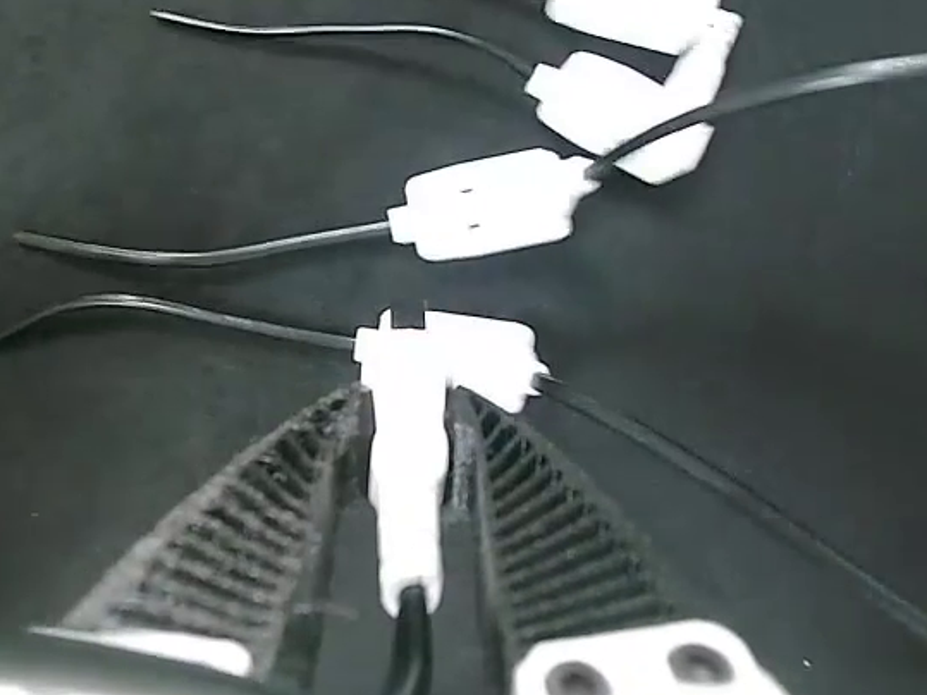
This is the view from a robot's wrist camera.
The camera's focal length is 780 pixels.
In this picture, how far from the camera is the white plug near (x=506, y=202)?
roughly 246 millimeters
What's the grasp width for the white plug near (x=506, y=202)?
roughly 32 millimeters
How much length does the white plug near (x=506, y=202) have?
roughly 68 millimeters
